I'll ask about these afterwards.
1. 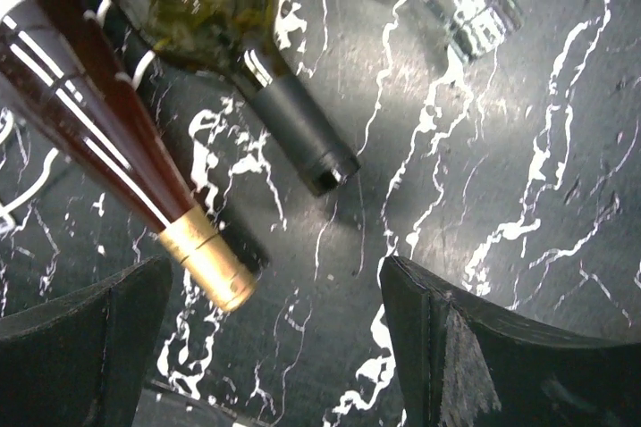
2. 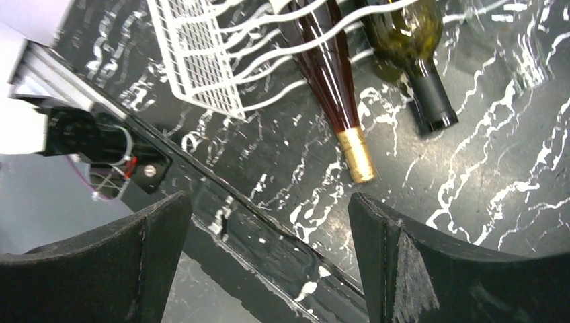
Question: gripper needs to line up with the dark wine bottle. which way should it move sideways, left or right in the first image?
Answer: left

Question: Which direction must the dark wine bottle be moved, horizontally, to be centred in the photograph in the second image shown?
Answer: left

